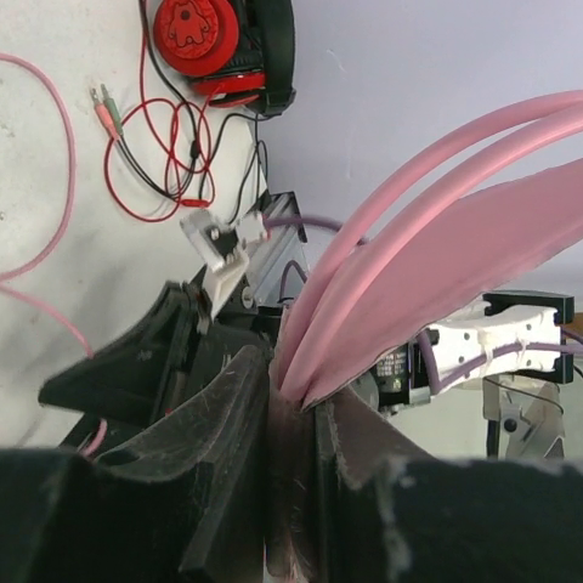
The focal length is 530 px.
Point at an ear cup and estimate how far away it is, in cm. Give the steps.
Location: (194, 30)
Endpoints: (153, 38), (238, 38)
Span in the image = 238 − 153 = 85 px
Physical span ≈ 8.5 cm
Depth = focal length × physical span / span in the image = 530 × 8.5 / 85 = 53.0 cm
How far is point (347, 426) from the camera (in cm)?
8.8
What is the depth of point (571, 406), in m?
0.81
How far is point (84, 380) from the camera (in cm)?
36.0
